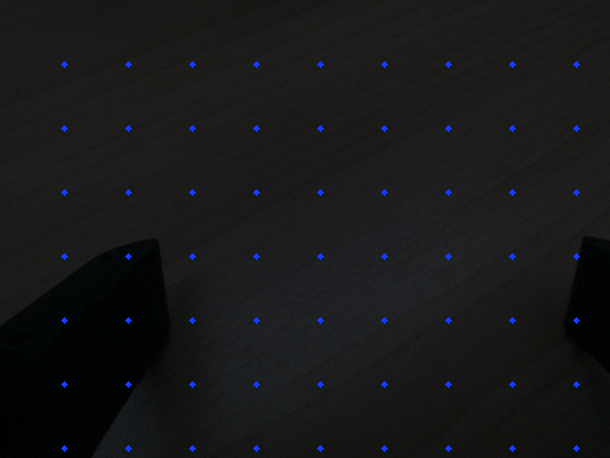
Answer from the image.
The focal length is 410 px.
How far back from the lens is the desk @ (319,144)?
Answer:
0.152 m
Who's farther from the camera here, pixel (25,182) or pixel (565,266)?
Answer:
Pixel (25,182)
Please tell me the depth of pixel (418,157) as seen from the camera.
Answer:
0.147 m
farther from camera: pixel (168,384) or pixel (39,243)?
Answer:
Pixel (39,243)
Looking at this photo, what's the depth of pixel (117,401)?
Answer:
0.077 m
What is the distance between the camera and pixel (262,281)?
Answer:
0.129 m
